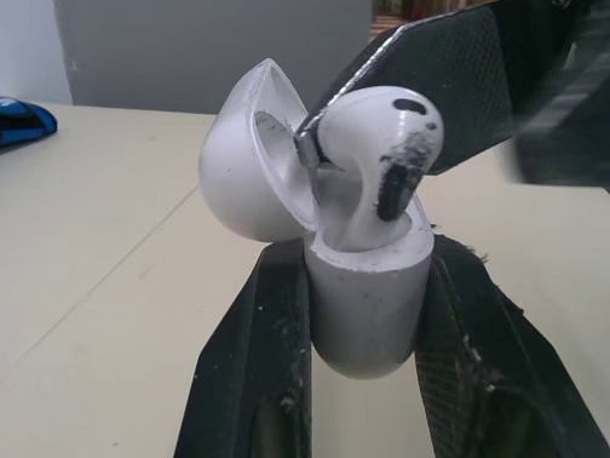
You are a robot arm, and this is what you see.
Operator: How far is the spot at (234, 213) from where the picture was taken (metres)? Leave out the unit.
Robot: 0.074
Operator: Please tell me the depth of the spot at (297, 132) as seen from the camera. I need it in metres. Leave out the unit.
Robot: 0.074
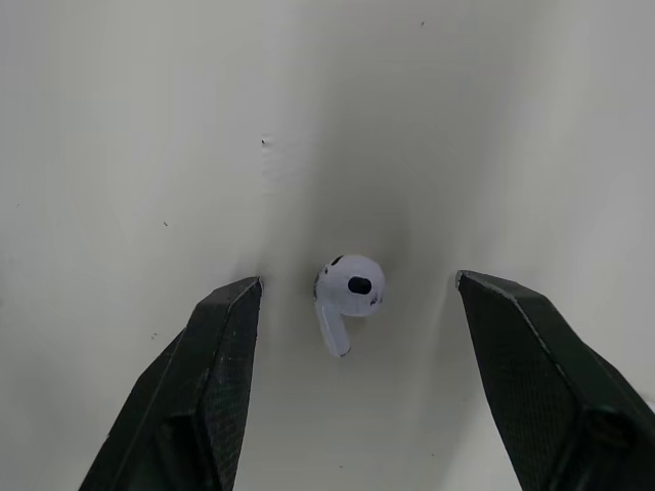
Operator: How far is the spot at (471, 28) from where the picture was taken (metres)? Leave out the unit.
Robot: 0.085
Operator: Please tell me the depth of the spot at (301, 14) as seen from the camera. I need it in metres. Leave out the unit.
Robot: 0.082
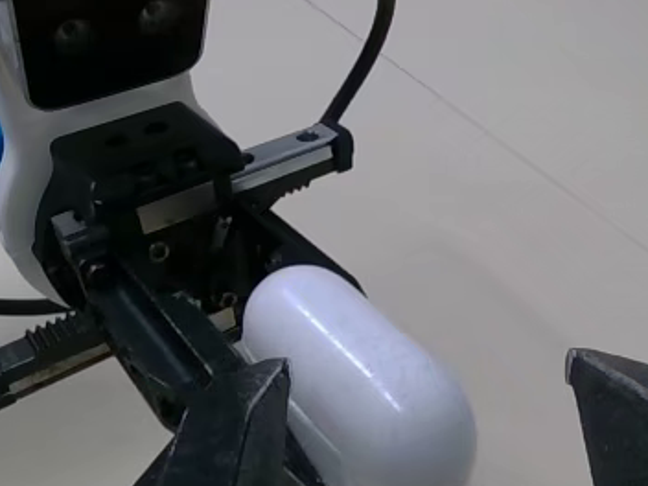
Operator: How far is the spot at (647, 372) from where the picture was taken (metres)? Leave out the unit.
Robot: 0.086
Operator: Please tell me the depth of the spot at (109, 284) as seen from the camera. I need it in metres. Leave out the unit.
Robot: 0.163
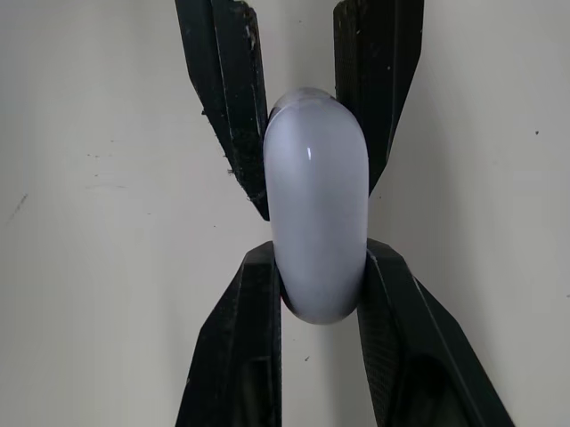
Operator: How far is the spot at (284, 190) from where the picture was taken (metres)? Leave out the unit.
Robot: 0.068
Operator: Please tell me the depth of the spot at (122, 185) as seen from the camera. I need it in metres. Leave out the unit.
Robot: 0.174
